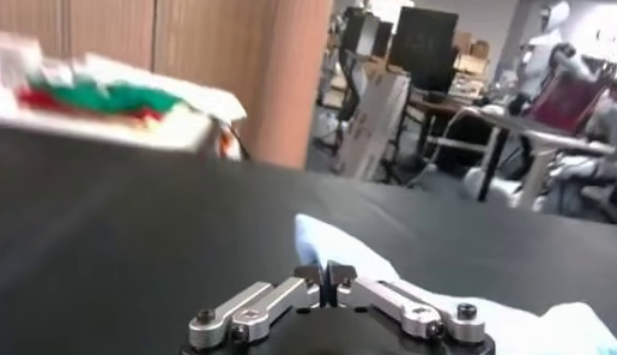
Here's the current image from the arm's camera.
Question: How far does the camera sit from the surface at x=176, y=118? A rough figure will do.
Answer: 0.76 meters

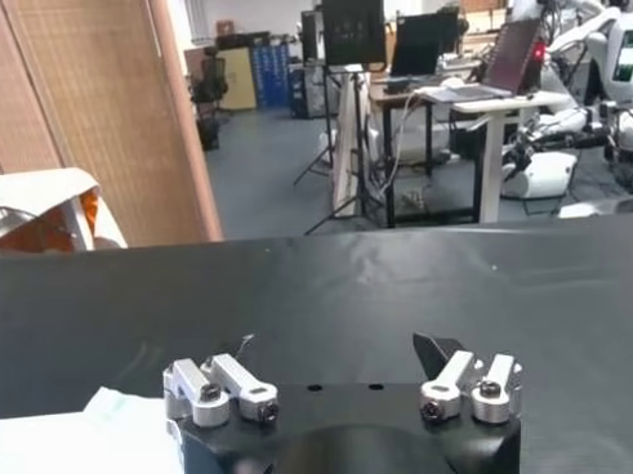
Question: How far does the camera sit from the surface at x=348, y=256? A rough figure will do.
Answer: 0.53 meters

